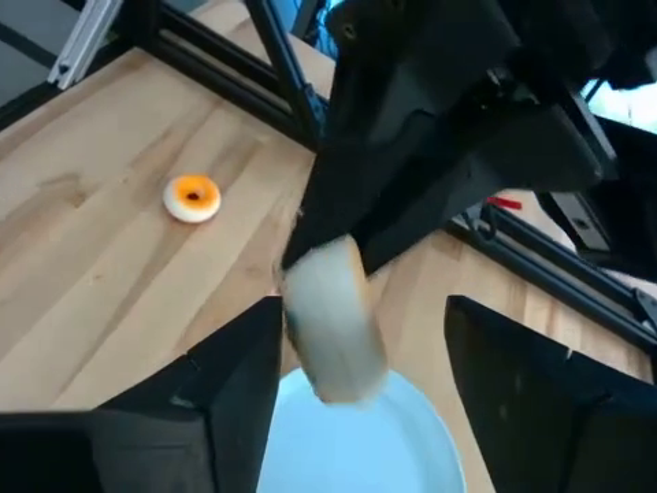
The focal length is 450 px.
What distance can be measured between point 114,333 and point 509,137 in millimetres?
317

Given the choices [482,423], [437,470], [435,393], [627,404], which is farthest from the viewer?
[435,393]

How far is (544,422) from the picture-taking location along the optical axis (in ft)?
0.230

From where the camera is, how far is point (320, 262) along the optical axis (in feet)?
0.359

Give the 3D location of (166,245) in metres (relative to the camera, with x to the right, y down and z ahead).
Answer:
(-0.140, -0.001, 0.389)

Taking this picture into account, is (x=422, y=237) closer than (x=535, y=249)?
Yes

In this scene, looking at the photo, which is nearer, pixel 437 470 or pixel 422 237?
pixel 422 237

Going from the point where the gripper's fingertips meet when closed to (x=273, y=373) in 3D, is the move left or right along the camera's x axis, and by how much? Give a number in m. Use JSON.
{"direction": "left", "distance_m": 0.023}

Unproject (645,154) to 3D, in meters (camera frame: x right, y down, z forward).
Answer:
(0.096, -0.028, 0.133)

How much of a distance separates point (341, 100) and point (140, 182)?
0.338m

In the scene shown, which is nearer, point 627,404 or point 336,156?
point 627,404

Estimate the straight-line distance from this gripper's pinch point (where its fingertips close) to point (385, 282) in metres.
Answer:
0.351

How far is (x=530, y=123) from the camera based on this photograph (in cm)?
10.9

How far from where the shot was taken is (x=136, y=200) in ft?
1.313

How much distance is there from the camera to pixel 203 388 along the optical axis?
0.208 feet

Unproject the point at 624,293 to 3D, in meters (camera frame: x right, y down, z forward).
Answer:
(0.381, 0.061, 0.565)

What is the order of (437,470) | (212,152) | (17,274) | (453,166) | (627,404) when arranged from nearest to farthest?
(627,404) → (453,166) → (17,274) → (437,470) → (212,152)

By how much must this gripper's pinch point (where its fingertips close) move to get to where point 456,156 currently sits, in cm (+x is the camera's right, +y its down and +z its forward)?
(2.1, -4.1, 0.6)

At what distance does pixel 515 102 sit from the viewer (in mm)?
121

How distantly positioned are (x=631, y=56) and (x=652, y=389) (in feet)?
0.303

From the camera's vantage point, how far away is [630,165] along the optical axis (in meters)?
0.136

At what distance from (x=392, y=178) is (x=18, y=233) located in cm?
34.6

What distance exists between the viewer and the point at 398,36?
0.104 meters

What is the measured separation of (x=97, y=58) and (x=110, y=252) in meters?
0.236

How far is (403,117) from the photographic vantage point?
4.23 inches

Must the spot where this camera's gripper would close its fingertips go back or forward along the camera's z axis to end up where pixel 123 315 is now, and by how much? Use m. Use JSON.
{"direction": "forward", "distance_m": 0.235}

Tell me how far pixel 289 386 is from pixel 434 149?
0.281 meters
